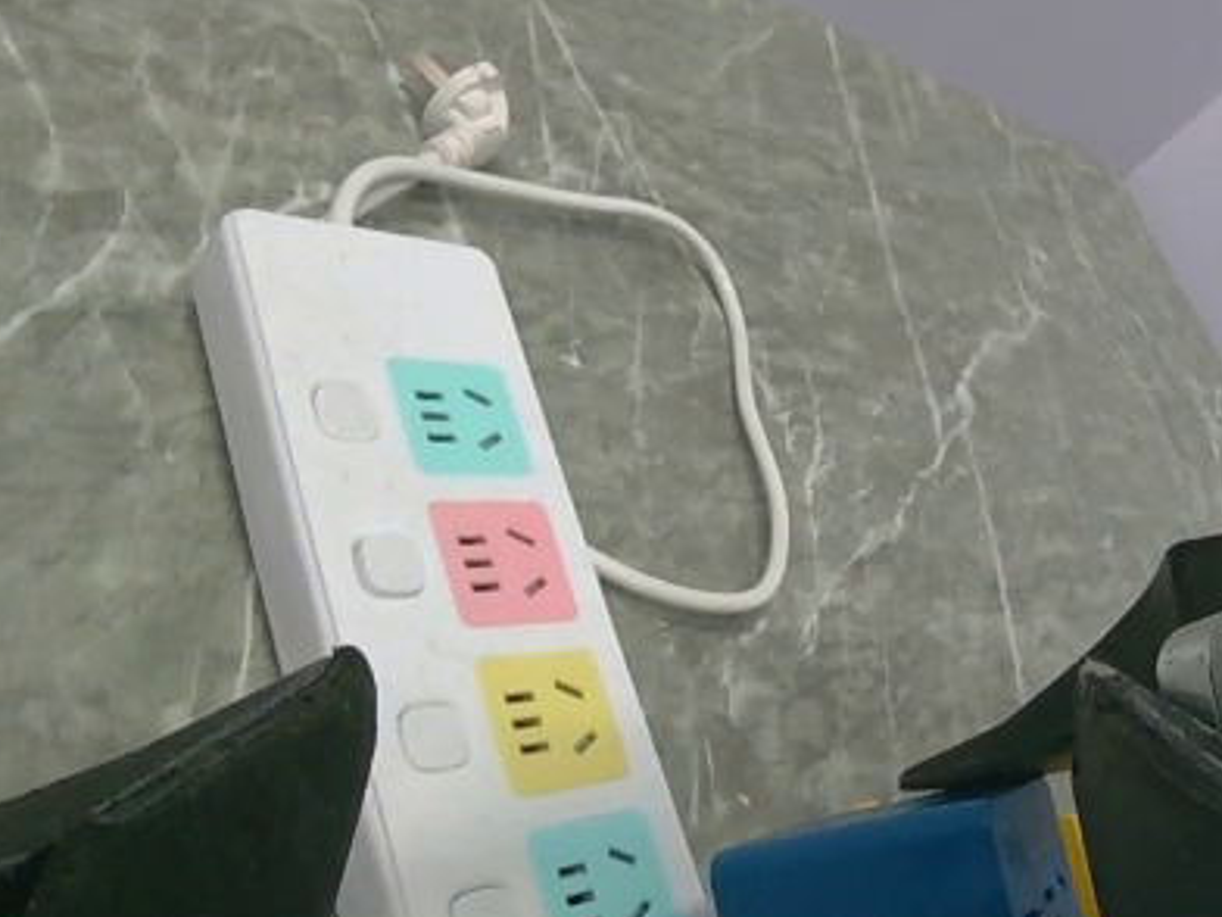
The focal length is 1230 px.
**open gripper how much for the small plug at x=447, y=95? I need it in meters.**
It's about 0.029 m across.

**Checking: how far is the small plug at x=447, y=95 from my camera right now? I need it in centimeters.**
It's 40.3 cm away.

